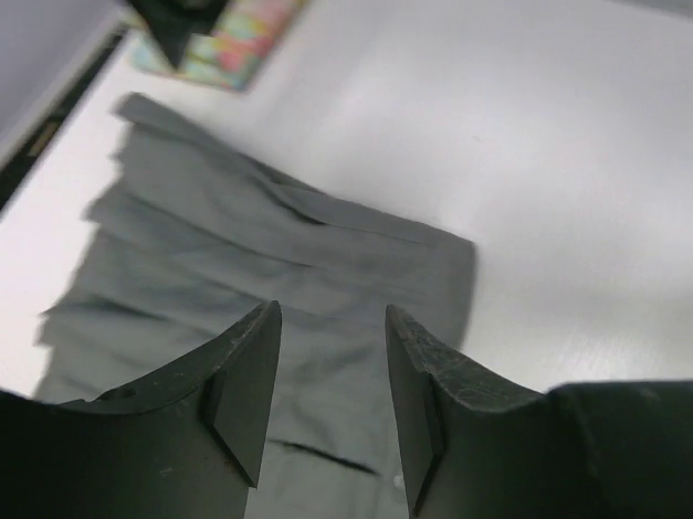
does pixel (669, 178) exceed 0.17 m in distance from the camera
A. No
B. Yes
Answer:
B
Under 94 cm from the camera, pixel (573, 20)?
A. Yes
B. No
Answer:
A
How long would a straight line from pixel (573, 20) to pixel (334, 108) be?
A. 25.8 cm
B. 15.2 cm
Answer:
A
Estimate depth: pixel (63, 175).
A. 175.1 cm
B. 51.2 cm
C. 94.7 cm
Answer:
B
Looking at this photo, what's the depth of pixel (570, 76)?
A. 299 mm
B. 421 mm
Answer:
B
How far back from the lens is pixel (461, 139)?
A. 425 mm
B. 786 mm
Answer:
A
